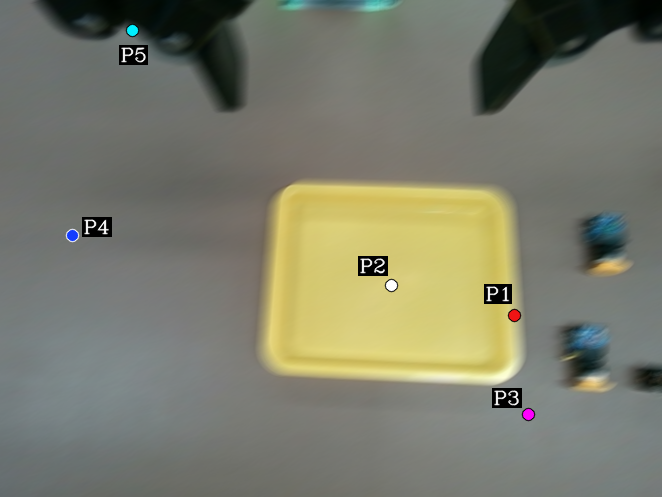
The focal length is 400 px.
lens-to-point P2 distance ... 22.4 in
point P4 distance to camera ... 23.6 in
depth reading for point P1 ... 20.7 in
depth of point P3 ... 20.6 in
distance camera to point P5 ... 26.9 in
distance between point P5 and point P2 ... 24.2 in
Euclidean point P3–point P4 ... 27.4 in
